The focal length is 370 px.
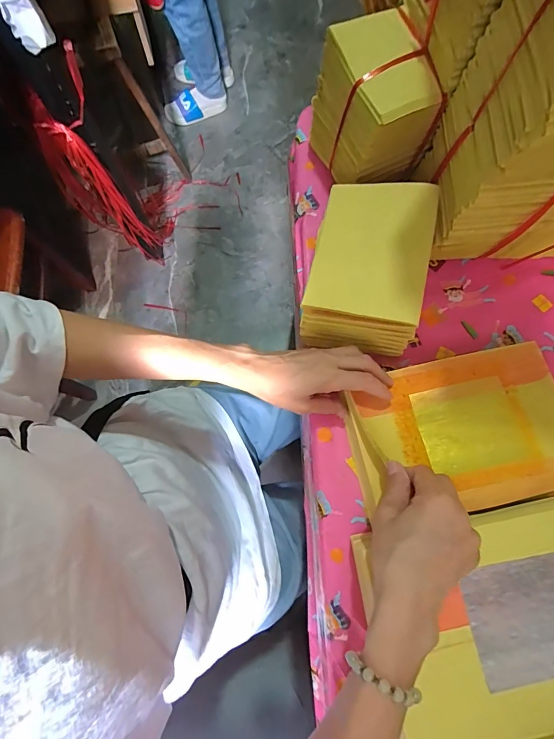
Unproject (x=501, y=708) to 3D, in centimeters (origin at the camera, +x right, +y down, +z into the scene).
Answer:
(18.2, 27.6, 29.9)

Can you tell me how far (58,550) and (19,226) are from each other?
0.897 m

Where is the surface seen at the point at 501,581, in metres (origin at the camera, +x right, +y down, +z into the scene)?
(0.200, 0.189, 0.327)

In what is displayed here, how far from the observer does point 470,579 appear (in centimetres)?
32.8

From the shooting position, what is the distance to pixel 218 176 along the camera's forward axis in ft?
4.518

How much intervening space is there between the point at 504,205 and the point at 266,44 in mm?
1615

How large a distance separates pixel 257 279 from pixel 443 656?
1.136 metres

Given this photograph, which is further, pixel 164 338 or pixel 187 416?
pixel 187 416

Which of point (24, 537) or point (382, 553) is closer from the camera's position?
point (24, 537)

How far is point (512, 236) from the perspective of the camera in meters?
0.411

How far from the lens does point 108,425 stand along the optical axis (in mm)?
465

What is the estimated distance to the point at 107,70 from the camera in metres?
1.182

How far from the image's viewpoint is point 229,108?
1.420 meters

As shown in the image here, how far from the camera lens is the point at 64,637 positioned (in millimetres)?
190

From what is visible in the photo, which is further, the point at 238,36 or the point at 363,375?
the point at 238,36

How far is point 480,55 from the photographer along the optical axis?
0.320 metres

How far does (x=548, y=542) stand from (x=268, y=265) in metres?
1.129

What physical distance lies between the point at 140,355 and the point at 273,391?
0.440 ft

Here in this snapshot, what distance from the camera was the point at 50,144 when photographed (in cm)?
84.3

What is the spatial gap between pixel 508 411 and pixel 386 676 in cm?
28.9

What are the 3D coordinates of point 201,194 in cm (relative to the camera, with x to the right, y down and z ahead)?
(-27.7, -64.5, 135.4)

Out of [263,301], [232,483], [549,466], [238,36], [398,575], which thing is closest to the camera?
[398,575]

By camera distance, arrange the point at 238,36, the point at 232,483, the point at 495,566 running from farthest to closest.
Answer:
the point at 238,36, the point at 232,483, the point at 495,566
